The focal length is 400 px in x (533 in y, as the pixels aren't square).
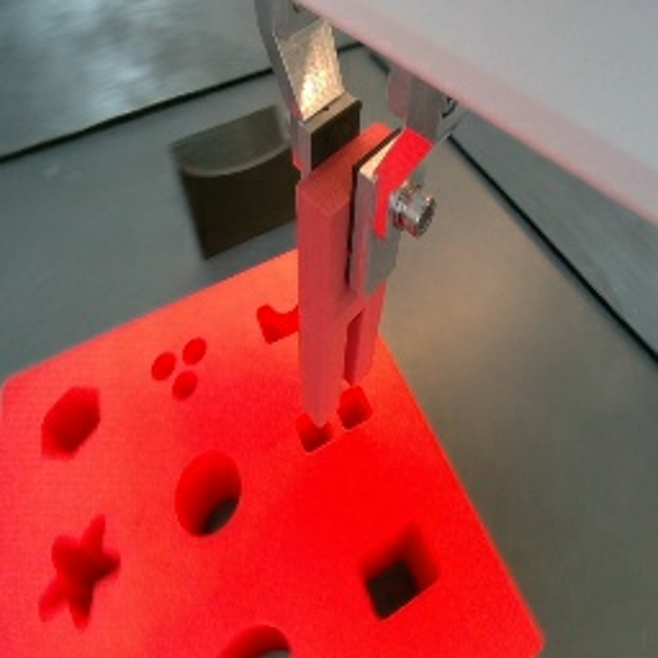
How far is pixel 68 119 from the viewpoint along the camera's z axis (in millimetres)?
477

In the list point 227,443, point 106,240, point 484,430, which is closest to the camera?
point 227,443

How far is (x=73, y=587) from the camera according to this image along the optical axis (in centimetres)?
20.3

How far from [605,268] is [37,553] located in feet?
1.359

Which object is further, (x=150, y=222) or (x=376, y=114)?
(x=376, y=114)

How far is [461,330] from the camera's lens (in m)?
0.321

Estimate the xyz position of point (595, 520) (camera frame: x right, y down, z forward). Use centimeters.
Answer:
(16.9, 8.8, 24.6)

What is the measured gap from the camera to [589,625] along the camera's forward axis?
22.0 cm

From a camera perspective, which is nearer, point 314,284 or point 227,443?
point 314,284

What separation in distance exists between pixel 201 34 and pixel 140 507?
1.520ft

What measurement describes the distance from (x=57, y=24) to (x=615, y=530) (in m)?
0.640

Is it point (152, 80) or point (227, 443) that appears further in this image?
point (152, 80)

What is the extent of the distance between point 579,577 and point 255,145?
0.389m

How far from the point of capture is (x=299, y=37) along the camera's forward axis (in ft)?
0.351

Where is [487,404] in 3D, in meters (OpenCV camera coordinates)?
(0.119, 0.039, 0.288)

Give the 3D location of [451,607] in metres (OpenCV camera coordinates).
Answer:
(0.059, 0.095, 0.182)

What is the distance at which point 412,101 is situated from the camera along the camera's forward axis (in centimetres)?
9.6

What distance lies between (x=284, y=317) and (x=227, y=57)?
1.222 feet

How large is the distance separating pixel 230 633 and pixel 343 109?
0.560 feet

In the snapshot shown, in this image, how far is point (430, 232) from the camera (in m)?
0.377

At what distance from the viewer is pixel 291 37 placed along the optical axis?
0.106 metres

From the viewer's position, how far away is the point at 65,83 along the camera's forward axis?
1.547 feet

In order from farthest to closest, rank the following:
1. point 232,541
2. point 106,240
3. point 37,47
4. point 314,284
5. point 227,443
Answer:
point 37,47 → point 106,240 → point 227,443 → point 232,541 → point 314,284
